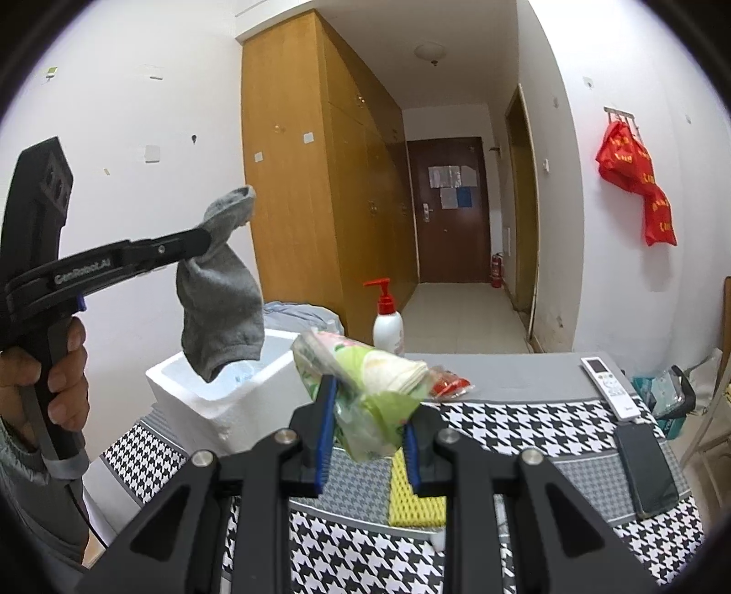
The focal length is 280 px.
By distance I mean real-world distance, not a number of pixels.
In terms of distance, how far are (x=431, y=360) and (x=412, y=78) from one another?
10.233ft

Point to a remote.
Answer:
(610, 381)

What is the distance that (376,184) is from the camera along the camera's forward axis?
2149mm

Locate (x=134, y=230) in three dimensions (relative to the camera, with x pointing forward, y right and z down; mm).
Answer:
(879, -1020, -357)

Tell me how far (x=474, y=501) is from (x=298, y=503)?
0.996ft

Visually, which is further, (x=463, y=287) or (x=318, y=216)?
(x=463, y=287)

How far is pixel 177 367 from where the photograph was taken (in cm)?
30.4

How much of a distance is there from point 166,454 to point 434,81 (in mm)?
3589

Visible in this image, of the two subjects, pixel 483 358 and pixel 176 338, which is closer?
pixel 483 358

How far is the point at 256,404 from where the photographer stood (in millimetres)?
239

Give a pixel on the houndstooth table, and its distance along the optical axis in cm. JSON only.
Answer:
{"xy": [526, 425], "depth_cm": 33.9}

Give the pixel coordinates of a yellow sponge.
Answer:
[414, 498]

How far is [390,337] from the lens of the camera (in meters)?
0.417

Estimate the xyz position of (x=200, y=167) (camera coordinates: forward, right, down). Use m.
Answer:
(1.182, -0.900, -0.784)

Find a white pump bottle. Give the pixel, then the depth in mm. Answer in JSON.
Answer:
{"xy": [389, 324], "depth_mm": 417}

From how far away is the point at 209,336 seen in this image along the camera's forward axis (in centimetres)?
20.1

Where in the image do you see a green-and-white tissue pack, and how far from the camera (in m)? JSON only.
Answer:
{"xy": [366, 379], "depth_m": 0.108}

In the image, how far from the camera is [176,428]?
10.95 inches

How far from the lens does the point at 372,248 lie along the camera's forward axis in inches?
81.47

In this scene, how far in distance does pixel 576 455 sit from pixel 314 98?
177.5 centimetres

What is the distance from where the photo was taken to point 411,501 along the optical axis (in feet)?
0.822

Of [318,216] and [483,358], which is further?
[318,216]

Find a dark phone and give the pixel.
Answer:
(647, 471)
